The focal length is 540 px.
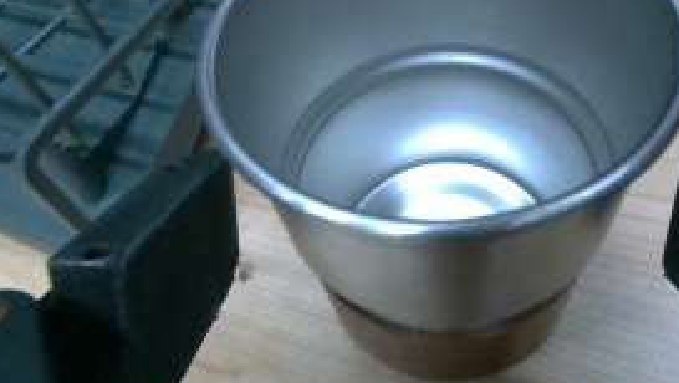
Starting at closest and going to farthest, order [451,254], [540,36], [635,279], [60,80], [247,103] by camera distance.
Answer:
[451,254]
[247,103]
[540,36]
[635,279]
[60,80]

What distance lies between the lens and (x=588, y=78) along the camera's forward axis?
0.108 m

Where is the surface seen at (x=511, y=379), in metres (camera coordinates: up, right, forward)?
(-0.046, 0.042, 0.131)

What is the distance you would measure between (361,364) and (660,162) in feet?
0.349

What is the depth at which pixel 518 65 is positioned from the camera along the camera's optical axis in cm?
12.1

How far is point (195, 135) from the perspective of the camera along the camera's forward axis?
0.169 m

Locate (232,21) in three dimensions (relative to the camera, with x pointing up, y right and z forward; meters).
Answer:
(0.029, -0.018, 0.094)

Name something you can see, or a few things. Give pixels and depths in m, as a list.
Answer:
- steel cup (448,123): 0.138 m

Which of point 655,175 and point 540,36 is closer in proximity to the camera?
point 540,36

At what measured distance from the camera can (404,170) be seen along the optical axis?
147 millimetres

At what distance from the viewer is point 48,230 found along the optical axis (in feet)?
0.542

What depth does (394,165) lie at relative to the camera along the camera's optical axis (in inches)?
5.76

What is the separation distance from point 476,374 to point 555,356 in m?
0.021

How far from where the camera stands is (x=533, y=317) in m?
0.106

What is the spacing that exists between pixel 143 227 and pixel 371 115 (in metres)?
0.078

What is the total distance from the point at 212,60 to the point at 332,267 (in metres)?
0.038

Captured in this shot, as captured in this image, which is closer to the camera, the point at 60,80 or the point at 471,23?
the point at 471,23

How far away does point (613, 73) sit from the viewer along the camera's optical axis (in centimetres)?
10.0
